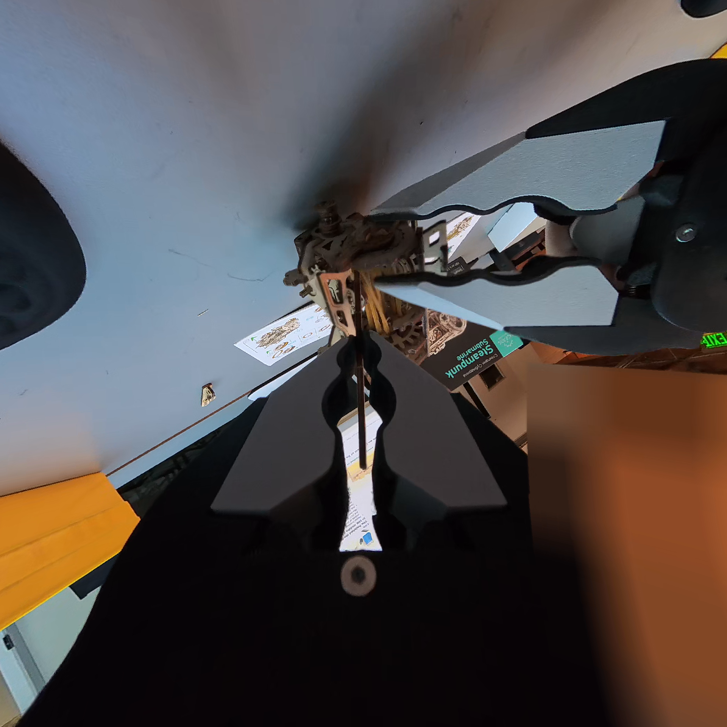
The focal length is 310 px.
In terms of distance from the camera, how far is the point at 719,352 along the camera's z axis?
3497 millimetres

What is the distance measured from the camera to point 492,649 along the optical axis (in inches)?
1.67

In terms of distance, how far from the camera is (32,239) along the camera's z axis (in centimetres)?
7.5

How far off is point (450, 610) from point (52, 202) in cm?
13.0

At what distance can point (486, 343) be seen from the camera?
1.546ft

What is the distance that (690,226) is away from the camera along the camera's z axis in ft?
0.334

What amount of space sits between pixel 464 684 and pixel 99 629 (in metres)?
0.055

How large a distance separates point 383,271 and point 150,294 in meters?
0.107

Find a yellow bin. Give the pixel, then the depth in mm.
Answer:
(51,531), 298 mm

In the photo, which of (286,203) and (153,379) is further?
(153,379)

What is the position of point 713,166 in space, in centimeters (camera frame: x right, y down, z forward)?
(10.9, -6.2, 9.5)

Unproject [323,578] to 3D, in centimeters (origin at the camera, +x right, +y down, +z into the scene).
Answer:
(-0.7, 3.5, 5.0)

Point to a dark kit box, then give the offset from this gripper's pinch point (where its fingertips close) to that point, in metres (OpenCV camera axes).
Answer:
(471, 354), offset (0.169, -0.001, 0.317)

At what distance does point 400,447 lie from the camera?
0.078 meters

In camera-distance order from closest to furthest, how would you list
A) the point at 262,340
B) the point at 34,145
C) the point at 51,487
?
the point at 34,145 → the point at 262,340 → the point at 51,487

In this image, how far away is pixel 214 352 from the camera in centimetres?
23.7

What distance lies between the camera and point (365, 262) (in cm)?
14.2

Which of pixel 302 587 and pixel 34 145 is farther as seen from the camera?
pixel 34 145

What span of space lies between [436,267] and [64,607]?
18.815 ft

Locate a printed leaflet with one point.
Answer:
[283, 338]

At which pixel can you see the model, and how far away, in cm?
(354, 244), 14.2 cm
